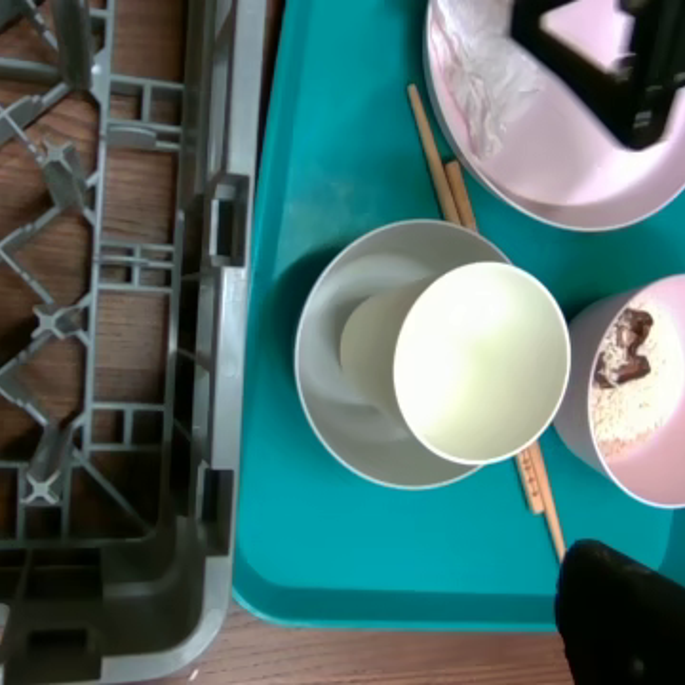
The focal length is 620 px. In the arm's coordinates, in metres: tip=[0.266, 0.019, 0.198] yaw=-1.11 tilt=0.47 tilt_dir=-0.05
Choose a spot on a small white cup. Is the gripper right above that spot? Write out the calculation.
Small white cup: at (455, 343)
Where the gripper would land: (158, 399)
Offset right in the image ~ 0.105 m
Offset up in the image ~ 0.028 m
Image right, in the arm's axes = (cos(yaw), sin(yaw)) = (cos(-1.11), sin(-1.11)) = (0.445, -0.896)
Image up, in the arm's axes = (-sin(yaw), cos(yaw)) = (0.896, 0.445)
Move = offset right * image right + offset up * image up = 0.105 * (0.445, -0.896) + 0.028 * (0.896, 0.445) = (0.072, -0.082) m
Goal = tip + move = (0.266, 0.019) + (0.072, -0.082) = (0.338, -0.063) m
Distance to move = sqrt(0.072**2 + (-0.082)**2) = 0.109 m
Lined up (within 0.02 m)? 0.109 >= 0.02, so no
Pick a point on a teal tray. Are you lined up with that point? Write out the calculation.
Teal tray: at (366, 554)
Where the gripper would land: (158, 399)
Offset right in the image ~ 0.110 m
Offset up in the image ~ -0.087 m
Image right, in the arm's axes = (cos(yaw), sin(yaw)) = (cos(-1.11), sin(-1.11)) = (0.445, -0.896)
Image up, in the arm's axes = (-sin(yaw), cos(yaw)) = (0.896, 0.445)
Move = offset right * image right + offset up * image up = 0.110 * (0.445, -0.896) + (-0.087) * (0.896, 0.445) = (-0.029, -0.137) m
Goal = tip + move = (0.266, 0.019) + (-0.029, -0.137) = (0.237, -0.118) m
Distance to move = sqrt((-0.029)**2 + (-0.137)**2) = 0.140 m
Lined up (within 0.02 m)? 0.140 >= 0.02, so no
